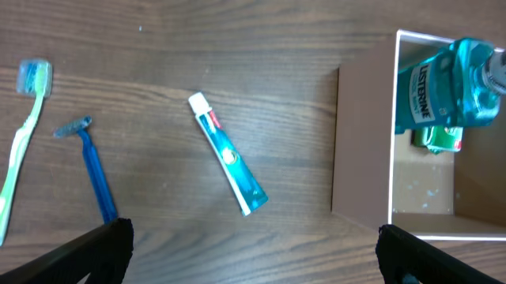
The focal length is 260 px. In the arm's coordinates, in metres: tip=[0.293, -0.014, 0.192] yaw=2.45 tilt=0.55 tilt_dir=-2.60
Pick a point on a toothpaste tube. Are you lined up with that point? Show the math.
Toothpaste tube: at (250, 194)
Spot straight below the gripper: (217, 183)
Gap right in the picture ~ 0.036 m
Gap up in the picture ~ -0.012 m
Picture right, in the arm's axes = (cos(yaw), sin(yaw)) = (cos(2.45), sin(2.45)) = (-0.770, 0.638)
Picture up, in the arm's axes = (-sin(yaw), cos(yaw)) = (-0.638, -0.770)
Move = gap right * picture right + gap up * picture up = 0.036 * (-0.770, 0.638) + (-0.012) * (-0.638, -0.770) = (-0.020, 0.032) m
Target = tip + move = (0.293, -0.014) + (-0.020, 0.032) = (0.273, 0.018) m
Distance to move = sqrt((-0.020)**2 + 0.032**2) = 0.038 m
Lined up (within 0.02 m)? 0.038 >= 0.02, so no
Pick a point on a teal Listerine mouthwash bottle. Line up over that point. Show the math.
Teal Listerine mouthwash bottle: at (452, 86)
Spot straight below the gripper: (217, 183)
Gap right in the picture ~ 0.185 m
Gap up in the picture ~ 0.089 m
Picture right, in the arm's axes = (cos(yaw), sin(yaw)) = (cos(2.45), sin(2.45)) = (-0.770, 0.638)
Picture up, in the arm's axes = (-sin(yaw), cos(yaw)) = (-0.638, -0.770)
Move = gap right * picture right + gap up * picture up = 0.185 * (-0.770, 0.638) + 0.089 * (-0.638, -0.770) = (-0.199, 0.050) m
Target = tip + move = (0.293, -0.014) + (-0.199, 0.050) = (0.094, 0.036) m
Distance to move = sqrt((-0.199)**2 + 0.050**2) = 0.205 m
Lined up before moving (within 0.02 m)? 0.205 >= 0.02, so no
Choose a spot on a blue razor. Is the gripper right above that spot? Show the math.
Blue razor: at (76, 127)
Spot straight below the gripper: (217, 183)
Gap right in the picture ~ -0.144 m
Gap up in the picture ~ 0.059 m
Picture right, in the arm's axes = (cos(yaw), sin(yaw)) = (cos(2.45), sin(2.45)) = (-0.770, 0.638)
Picture up, in the arm's axes = (-sin(yaw), cos(yaw)) = (-0.638, -0.770)
Move = gap right * picture right + gap up * picture up = -0.144 * (-0.770, 0.638) + 0.059 * (-0.638, -0.770) = (0.073, -0.137) m
Target = tip + move = (0.293, -0.014) + (0.073, -0.137) = (0.366, -0.151) m
Distance to move = sqrt(0.073**2 + (-0.137)**2) = 0.155 m
Lined up (within 0.02 m)? 0.155 >= 0.02, so no
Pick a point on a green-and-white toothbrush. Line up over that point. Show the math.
Green-and-white toothbrush: at (35, 69)
Spot straight below the gripper: (217, 183)
Gap right in the picture ~ -0.180 m
Gap up in the picture ~ 0.114 m
Picture right, in the arm's axes = (cos(yaw), sin(yaw)) = (cos(2.45), sin(2.45)) = (-0.770, 0.638)
Picture up, in the arm's axes = (-sin(yaw), cos(yaw)) = (-0.638, -0.770)
Move = gap right * picture right + gap up * picture up = -0.180 * (-0.770, 0.638) + 0.114 * (-0.638, -0.770) = (0.066, -0.203) m
Target = tip + move = (0.293, -0.014) + (0.066, -0.203) = (0.359, -0.217) m
Distance to move = sqrt(0.066**2 + (-0.203)**2) = 0.213 m
Lined up before moving (within 0.02 m)? 0.213 >= 0.02, so no
